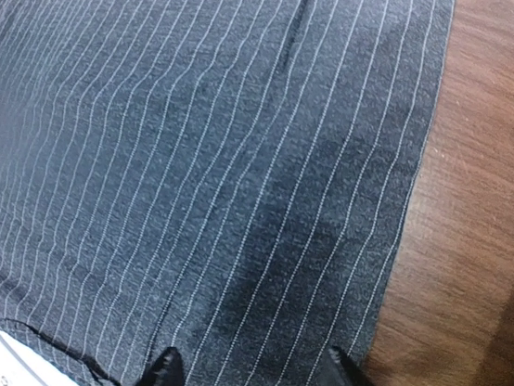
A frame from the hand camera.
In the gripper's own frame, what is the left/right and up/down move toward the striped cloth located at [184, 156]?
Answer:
You'd move 0.032 m to the left and 0.046 m up.
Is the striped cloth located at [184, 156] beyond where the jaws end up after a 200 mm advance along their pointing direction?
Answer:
no
